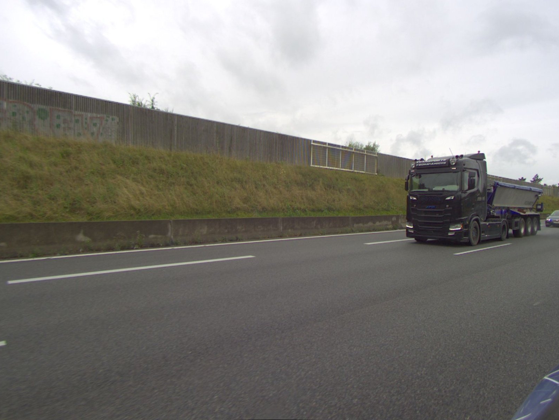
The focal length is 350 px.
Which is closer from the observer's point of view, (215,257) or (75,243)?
(215,257)

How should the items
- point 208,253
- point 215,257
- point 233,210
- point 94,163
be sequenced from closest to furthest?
1. point 215,257
2. point 208,253
3. point 94,163
4. point 233,210

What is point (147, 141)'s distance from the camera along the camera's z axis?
21.9 m

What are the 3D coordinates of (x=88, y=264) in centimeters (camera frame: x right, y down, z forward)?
(-489, 134, 886)

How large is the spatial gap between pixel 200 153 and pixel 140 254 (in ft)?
44.8

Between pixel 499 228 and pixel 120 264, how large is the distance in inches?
638

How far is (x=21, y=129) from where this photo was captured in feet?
58.0

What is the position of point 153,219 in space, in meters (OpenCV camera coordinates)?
(-5.74, 0.43, 15.84)

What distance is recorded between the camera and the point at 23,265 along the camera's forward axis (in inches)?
338

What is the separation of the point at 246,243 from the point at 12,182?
31.3 feet

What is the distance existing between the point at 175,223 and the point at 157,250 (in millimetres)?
2195

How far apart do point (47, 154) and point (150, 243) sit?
7990 millimetres

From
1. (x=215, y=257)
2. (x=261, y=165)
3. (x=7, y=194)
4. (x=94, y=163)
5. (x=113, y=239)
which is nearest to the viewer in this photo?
(x=215, y=257)

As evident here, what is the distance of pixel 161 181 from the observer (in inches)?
716

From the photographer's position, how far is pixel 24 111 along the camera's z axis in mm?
17724

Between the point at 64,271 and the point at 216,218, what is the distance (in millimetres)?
10348

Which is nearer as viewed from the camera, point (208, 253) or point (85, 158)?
point (208, 253)

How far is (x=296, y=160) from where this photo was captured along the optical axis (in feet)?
99.8

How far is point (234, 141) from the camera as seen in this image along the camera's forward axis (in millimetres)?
26082

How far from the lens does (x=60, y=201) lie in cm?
1381

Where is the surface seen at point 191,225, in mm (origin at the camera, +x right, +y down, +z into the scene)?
(-3580, 599, 14189)

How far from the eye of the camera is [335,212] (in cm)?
2482

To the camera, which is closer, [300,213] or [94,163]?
[94,163]
